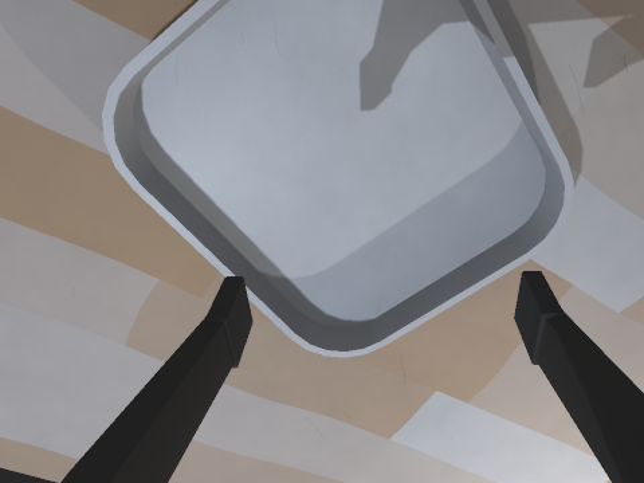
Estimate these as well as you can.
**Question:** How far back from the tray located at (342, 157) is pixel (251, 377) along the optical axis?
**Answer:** 7.3 cm

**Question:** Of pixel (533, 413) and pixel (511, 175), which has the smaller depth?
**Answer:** Pixel (511, 175)

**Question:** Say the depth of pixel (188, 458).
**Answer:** 34.1 cm

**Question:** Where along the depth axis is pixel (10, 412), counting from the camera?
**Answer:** 31.9 cm

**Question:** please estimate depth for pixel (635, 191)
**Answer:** 24.1 cm

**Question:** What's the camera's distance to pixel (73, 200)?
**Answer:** 24.9 cm

